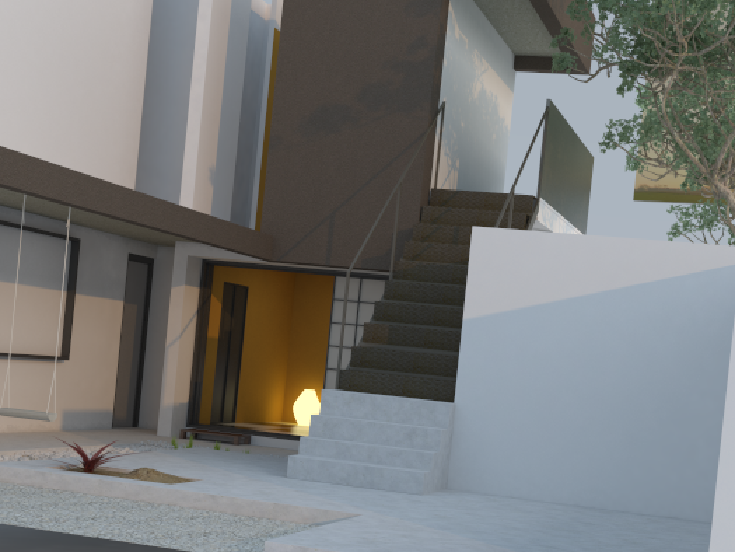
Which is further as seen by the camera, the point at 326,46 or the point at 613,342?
the point at 326,46

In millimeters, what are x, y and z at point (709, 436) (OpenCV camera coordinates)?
(2762, 1286, 9746)

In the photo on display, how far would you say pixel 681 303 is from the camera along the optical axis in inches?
391

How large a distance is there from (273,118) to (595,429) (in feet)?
17.8

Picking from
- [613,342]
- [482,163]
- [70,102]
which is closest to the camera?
[613,342]

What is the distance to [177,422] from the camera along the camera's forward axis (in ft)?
46.3

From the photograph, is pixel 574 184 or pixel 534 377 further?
pixel 574 184

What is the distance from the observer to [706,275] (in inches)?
389

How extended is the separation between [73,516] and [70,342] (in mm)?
5900

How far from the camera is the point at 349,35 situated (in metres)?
13.4

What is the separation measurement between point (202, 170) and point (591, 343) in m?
5.86

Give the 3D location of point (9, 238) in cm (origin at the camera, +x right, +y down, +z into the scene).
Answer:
(-344, -33, 1240)

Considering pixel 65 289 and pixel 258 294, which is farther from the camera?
pixel 258 294

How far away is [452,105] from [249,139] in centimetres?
435

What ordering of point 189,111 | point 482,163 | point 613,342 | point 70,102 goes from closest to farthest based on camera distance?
point 613,342 < point 70,102 < point 189,111 < point 482,163

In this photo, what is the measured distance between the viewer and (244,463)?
11025 mm

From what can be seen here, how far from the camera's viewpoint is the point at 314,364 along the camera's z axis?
1689 cm

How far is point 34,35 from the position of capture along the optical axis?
41.5ft

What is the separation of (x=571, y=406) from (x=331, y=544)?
13.0ft

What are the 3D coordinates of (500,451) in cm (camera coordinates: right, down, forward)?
(112, 148, 1029)

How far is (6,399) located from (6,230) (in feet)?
5.45

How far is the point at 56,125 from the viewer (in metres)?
13.1

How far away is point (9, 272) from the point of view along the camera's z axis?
1242 centimetres
